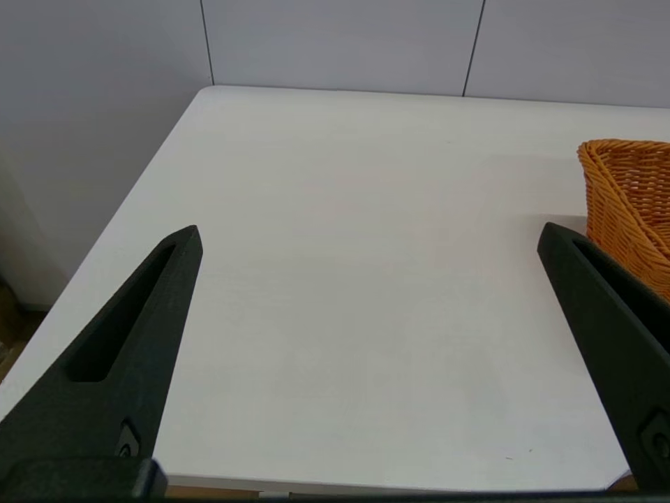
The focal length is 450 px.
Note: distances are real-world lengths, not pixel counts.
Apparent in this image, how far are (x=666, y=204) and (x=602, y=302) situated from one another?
0.47 m

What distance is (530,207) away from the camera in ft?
1.65

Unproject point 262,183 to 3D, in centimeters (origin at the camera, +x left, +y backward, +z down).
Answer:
(8.2, -51.5, -7.7)

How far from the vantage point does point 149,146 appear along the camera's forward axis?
81.2cm

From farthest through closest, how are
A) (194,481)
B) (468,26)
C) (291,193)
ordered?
(468,26)
(291,193)
(194,481)

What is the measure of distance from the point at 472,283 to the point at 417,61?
1.345ft

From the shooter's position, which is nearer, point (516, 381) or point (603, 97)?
point (516, 381)

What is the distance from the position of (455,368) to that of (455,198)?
0.746 feet

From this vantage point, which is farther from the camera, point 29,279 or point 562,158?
point 29,279

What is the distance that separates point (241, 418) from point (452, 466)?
0.476 feet

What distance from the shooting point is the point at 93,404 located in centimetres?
6.8

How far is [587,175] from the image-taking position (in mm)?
408

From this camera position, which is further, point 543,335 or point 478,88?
point 478,88

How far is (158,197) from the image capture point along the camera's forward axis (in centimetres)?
49.0

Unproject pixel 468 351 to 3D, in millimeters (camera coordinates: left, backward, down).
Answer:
(-107, -357, 80)

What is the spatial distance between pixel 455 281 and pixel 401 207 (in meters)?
0.12

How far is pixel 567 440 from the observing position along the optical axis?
307 millimetres

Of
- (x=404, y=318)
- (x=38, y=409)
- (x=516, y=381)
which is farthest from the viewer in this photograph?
(x=404, y=318)

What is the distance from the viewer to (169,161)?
1.781ft

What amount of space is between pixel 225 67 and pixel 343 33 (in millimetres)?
191

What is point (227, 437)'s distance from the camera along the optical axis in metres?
0.30

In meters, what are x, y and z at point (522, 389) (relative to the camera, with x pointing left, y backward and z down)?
(-0.141, -0.334, 0.104)

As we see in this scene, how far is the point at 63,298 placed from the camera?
37.9 cm
